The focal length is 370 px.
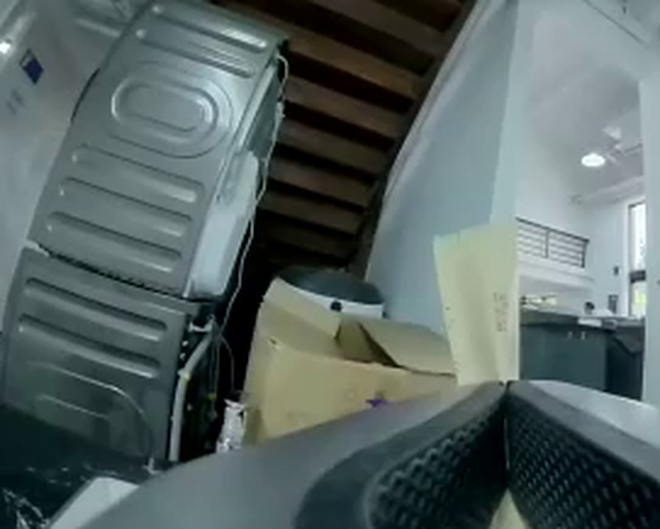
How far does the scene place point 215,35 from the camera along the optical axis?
3.476 feet

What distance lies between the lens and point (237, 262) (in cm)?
139.8

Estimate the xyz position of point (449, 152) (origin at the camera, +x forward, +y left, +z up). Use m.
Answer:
(1.635, -0.541, 0.534)

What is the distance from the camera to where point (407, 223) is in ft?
6.685

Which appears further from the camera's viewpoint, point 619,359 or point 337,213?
point 337,213

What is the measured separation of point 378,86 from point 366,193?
76.0 cm

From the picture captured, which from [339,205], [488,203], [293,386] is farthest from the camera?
[339,205]

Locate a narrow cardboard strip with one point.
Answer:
[476,301]

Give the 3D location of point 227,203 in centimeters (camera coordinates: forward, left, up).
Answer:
(116.5, 31.0, 17.5)

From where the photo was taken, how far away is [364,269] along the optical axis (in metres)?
2.745

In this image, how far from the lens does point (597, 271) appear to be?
444.9 cm

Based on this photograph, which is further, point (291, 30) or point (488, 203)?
point (291, 30)

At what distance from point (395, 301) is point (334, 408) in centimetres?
120.9

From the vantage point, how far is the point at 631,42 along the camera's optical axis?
1080mm

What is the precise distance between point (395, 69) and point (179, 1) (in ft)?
3.730

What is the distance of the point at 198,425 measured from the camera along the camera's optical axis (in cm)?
115.9

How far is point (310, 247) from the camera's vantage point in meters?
2.722

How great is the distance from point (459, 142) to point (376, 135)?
26.66 inches
